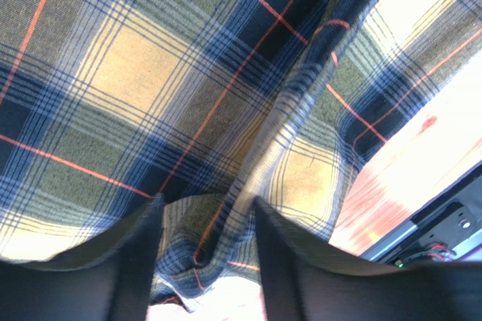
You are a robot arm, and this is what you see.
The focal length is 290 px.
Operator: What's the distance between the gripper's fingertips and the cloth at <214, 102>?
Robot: 7.0 cm.
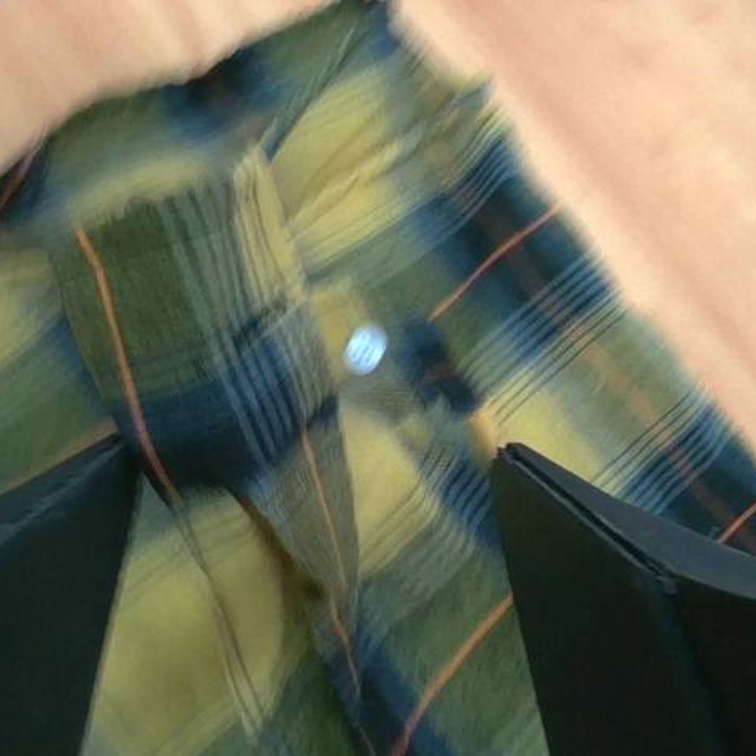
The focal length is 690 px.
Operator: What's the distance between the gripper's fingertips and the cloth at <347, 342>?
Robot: 8.4 cm.
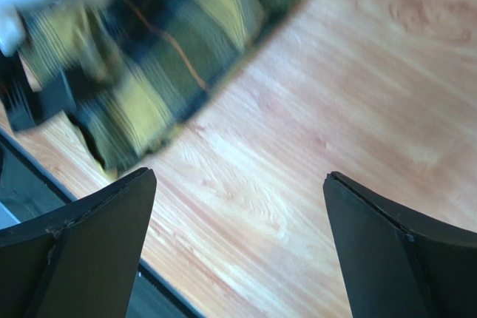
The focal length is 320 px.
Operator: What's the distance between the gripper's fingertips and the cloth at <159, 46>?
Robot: 16.4 cm.
